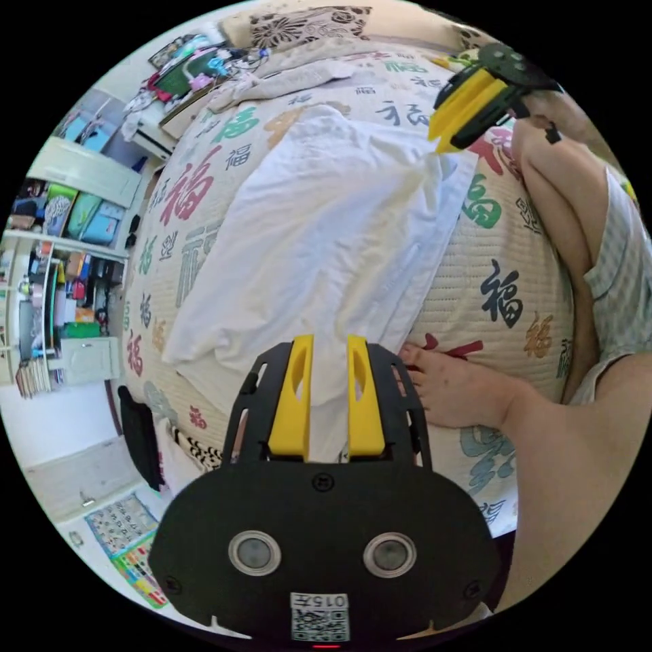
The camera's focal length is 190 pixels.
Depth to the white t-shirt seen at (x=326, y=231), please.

Around 252 millimetres

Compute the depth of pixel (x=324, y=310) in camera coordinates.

Around 256 millimetres

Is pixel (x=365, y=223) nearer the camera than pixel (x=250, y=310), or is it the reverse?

Pixel (x=365, y=223)

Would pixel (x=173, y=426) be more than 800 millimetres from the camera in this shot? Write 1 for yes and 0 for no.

0

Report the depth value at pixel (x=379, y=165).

Around 228 millimetres

